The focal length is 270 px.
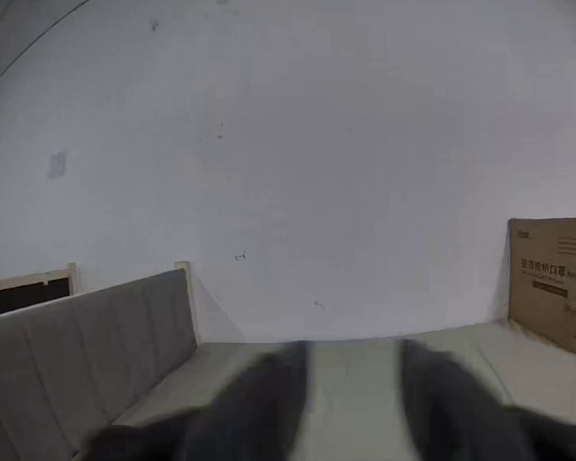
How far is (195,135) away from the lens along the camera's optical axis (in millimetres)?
1210

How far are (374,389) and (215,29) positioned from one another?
5.881 feet

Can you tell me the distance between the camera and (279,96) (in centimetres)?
114.0

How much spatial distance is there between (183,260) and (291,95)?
0.899 metres

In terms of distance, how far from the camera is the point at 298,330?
3.707 feet

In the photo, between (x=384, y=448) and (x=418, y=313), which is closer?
(x=384, y=448)

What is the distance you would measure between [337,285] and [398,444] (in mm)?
718

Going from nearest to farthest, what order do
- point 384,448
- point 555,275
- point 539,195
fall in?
point 384,448
point 555,275
point 539,195

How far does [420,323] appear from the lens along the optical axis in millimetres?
1036

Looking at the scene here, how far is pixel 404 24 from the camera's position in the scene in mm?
1028

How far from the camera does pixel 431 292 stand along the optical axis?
3.384 feet

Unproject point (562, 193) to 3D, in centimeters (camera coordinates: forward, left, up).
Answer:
(88.4, -142.3, 21.3)

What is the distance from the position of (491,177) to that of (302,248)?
3.077 feet

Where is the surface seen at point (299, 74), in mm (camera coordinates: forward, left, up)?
(1123, -19, 726)

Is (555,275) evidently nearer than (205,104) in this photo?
Yes

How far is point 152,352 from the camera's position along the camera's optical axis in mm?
816

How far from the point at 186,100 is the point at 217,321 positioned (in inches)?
42.48

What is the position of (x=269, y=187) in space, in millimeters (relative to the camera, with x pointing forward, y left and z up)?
(1149, 81, 184)

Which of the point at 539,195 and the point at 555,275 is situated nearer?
the point at 555,275

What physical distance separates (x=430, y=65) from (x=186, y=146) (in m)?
1.238

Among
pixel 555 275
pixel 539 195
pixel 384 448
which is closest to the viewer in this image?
pixel 384 448

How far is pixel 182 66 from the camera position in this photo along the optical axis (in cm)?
123.2

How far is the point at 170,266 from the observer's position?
48.51 inches
